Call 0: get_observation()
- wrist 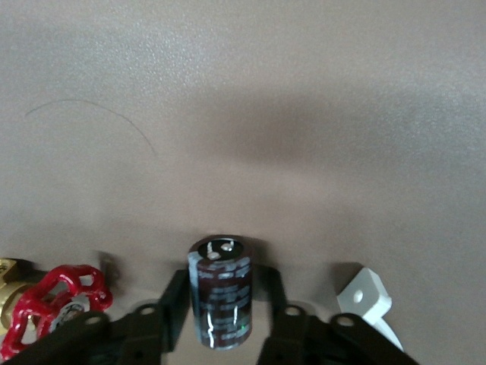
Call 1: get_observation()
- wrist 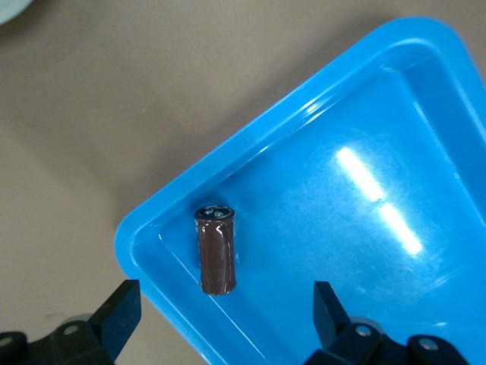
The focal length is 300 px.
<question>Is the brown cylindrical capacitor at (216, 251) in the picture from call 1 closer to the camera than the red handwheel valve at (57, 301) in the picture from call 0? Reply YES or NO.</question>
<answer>NO</answer>
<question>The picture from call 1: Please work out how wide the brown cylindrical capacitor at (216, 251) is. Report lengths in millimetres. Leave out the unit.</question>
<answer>25</answer>
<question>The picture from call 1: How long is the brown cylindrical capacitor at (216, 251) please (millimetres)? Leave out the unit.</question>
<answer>66</answer>
